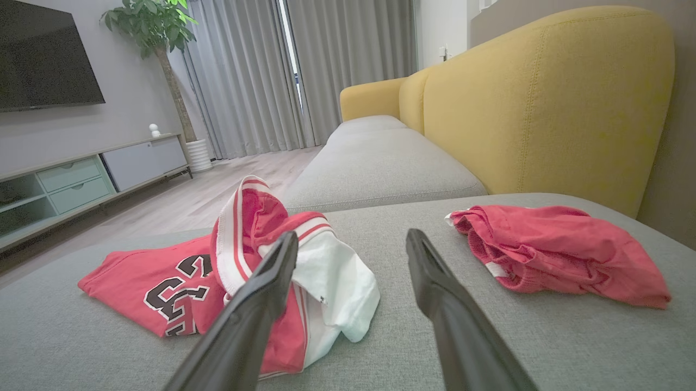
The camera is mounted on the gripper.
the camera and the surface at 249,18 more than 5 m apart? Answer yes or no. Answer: no
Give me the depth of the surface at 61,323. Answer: 0.30 m
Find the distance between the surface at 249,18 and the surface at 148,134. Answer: 1.86 m
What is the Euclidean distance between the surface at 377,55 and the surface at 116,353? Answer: 3.77 m
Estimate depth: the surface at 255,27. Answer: 3.26 m
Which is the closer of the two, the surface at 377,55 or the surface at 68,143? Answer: the surface at 68,143
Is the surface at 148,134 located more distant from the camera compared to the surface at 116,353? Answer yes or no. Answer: yes
